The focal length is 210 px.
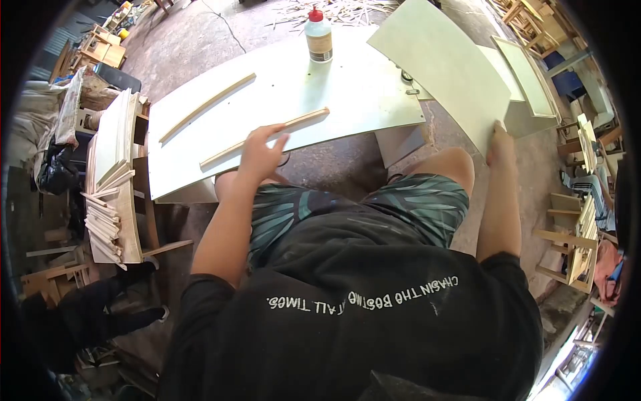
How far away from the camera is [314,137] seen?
510 mm

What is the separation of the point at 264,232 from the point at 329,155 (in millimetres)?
662

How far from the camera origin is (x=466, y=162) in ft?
1.420

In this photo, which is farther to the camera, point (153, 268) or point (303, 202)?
point (153, 268)

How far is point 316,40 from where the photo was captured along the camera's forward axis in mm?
402

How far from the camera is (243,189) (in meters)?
0.398

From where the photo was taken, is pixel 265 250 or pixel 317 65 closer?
pixel 265 250

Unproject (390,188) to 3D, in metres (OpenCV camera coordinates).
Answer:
(0.191, -0.048, 0.500)

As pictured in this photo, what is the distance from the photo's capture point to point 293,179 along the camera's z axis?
1045mm

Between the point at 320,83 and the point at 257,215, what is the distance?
0.400 m

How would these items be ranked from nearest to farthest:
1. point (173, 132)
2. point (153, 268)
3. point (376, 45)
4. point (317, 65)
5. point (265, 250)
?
point (376, 45) < point (265, 250) < point (317, 65) < point (173, 132) < point (153, 268)

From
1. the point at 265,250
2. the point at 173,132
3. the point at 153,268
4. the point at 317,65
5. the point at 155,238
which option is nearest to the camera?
the point at 265,250

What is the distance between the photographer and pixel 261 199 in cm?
49.3

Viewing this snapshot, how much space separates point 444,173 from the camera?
44.9cm

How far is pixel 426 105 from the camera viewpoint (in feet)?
3.090

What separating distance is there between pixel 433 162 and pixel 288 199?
0.398m

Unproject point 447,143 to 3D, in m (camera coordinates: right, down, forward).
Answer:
(0.742, -0.357, 0.944)

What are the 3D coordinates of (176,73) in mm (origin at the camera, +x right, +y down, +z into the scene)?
(-1082, -1042, 1074)

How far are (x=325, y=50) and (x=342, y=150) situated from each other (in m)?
0.592

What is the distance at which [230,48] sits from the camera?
3.435 ft

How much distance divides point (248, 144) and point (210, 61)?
4.241ft

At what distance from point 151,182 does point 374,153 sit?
101.9 centimetres

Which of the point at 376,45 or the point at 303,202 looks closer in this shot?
the point at 376,45
